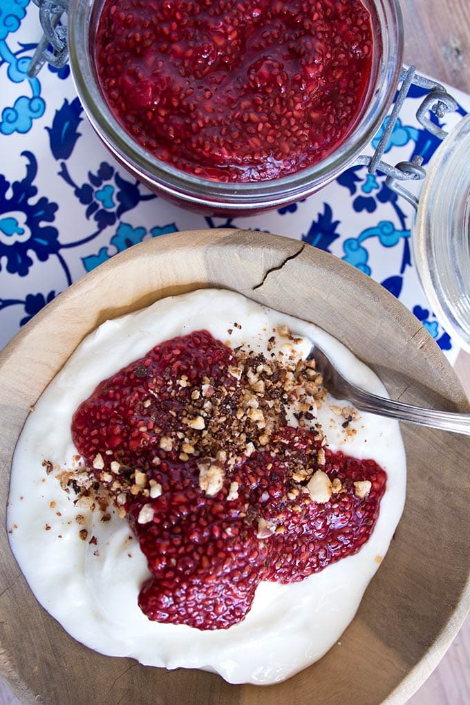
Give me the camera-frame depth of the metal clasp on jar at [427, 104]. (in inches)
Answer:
13.6 in
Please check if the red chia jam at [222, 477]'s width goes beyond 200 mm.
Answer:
Nope
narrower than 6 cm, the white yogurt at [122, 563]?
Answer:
Nope
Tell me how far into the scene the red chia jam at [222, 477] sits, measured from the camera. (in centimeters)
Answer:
31.3 cm
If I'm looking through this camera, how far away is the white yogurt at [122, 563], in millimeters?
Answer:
319 mm
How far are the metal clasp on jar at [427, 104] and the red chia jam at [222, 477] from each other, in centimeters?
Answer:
14.8 cm
